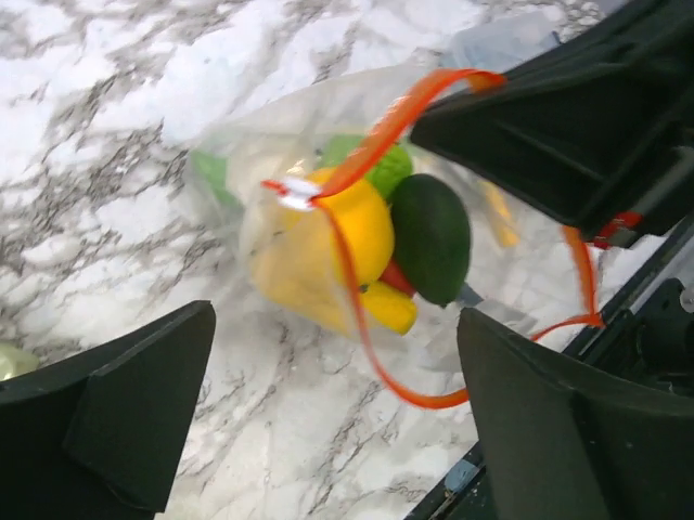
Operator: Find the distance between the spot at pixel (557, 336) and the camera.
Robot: 47.7cm.
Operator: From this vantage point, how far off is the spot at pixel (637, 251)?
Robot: 53.7cm.
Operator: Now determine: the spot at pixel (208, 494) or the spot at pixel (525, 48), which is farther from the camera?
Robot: The spot at pixel (525, 48).
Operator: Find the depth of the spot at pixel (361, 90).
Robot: 43.7cm.
